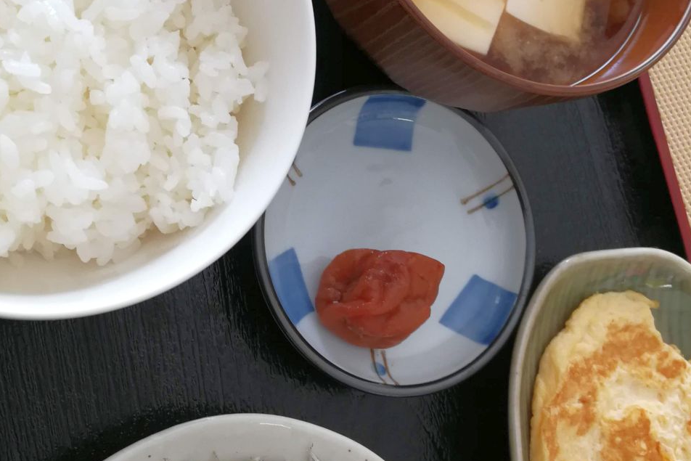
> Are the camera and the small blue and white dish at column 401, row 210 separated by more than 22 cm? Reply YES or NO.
YES.
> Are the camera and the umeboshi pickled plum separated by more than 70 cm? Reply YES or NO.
NO.
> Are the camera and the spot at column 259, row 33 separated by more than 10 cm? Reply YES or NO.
YES.
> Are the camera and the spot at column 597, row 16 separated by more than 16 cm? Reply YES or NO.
YES.
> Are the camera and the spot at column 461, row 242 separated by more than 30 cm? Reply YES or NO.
YES.
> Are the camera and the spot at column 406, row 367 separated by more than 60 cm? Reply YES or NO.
NO.
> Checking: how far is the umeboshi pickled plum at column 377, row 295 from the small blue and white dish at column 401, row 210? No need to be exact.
About 4 cm.
